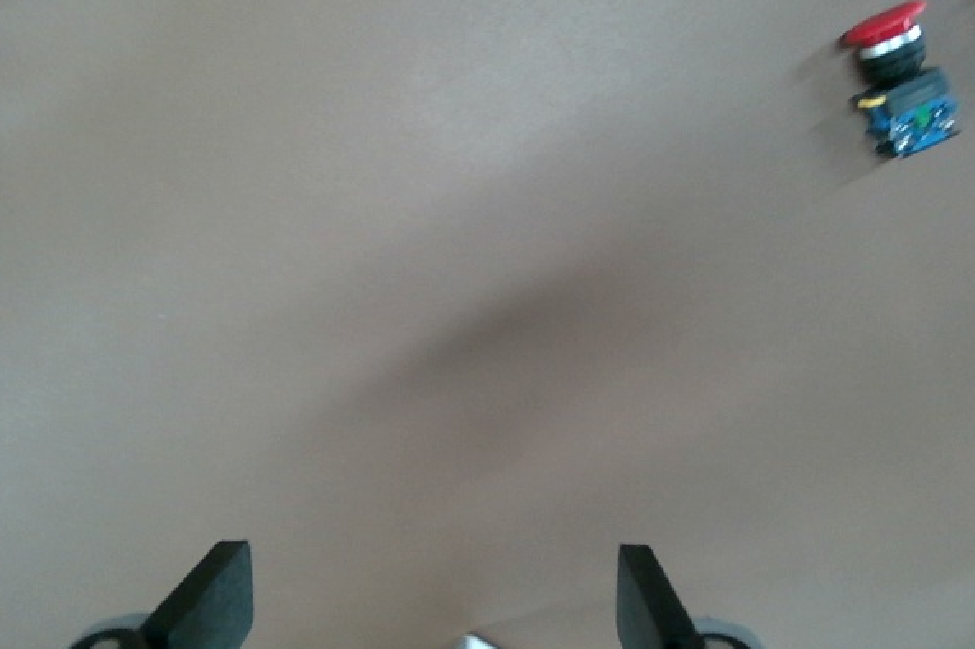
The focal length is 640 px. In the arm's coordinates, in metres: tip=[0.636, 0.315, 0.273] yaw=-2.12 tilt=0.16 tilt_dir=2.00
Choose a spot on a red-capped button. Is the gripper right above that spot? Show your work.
Red-capped button: at (896, 20)
Going straight down, the gripper lands at: (498, 319)
Gap right in the picture ~ 0.217 m
Gap up in the picture ~ 0.176 m
Picture right, in the arm's axes = (cos(yaw), sin(yaw)) = (cos(-2.12), sin(-2.12)) = (-0.522, -0.853)
Picture up, in the arm's axes = (-sin(yaw), cos(yaw)) = (0.853, -0.522)
Move = gap right * picture right + gap up * picture up = 0.217 * (-0.522, -0.853) + 0.176 * (0.853, -0.522) = (0.037, -0.277) m
New position = tip + move = (0.636, 0.315) + (0.037, -0.277) = (0.673, 0.038) m
Distance to move = sqrt(0.037**2 + (-0.277)**2) = 0.279 m
Lined up (within 0.02 m)? 0.279 >= 0.02, so no
